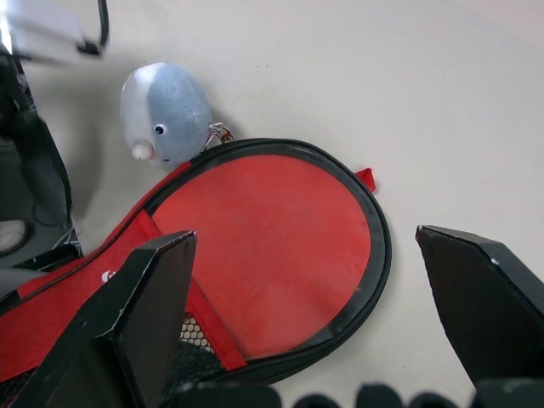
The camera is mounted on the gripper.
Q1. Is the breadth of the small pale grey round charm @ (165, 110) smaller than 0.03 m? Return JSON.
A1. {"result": false}

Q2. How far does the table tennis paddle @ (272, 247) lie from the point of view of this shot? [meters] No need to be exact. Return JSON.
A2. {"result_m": 0.23}

